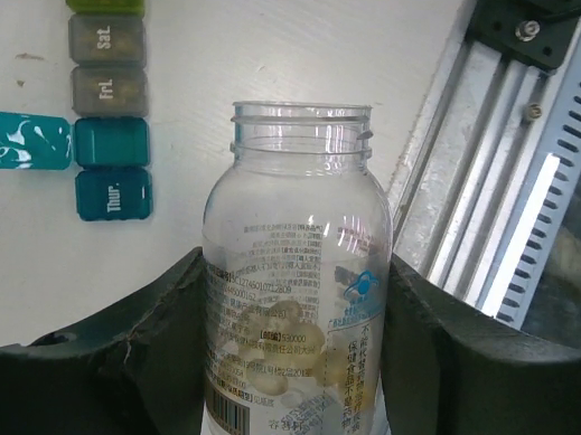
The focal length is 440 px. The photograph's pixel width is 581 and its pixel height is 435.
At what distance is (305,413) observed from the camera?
0.106m

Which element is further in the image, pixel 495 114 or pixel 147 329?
pixel 495 114

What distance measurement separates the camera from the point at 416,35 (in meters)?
0.282

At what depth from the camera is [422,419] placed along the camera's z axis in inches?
3.44

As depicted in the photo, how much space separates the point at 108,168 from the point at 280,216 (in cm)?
17.9

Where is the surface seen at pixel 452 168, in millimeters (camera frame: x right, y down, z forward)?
(110, -33, 293)

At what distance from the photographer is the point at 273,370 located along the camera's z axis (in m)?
0.104

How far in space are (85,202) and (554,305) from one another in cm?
31.4

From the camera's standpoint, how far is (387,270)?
4.50 inches

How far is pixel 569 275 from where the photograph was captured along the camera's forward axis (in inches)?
12.08

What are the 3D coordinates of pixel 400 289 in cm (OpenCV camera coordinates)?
(2.6, 1.7, 10.6)

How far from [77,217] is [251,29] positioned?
156 mm

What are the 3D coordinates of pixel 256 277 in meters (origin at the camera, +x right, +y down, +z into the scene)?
(-0.008, 0.014, 0.101)

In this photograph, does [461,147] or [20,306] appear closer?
[20,306]

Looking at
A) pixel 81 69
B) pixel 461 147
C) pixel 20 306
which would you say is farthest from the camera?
pixel 461 147

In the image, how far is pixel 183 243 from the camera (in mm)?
271

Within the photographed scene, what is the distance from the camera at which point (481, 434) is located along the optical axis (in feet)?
0.207

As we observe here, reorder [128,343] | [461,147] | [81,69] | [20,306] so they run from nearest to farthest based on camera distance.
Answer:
[128,343] < [81,69] < [20,306] < [461,147]

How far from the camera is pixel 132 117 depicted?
0.801 feet

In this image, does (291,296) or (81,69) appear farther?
(81,69)

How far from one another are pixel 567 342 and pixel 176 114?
0.310 metres

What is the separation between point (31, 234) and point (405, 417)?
9.56 inches

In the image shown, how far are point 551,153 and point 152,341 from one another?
309 millimetres
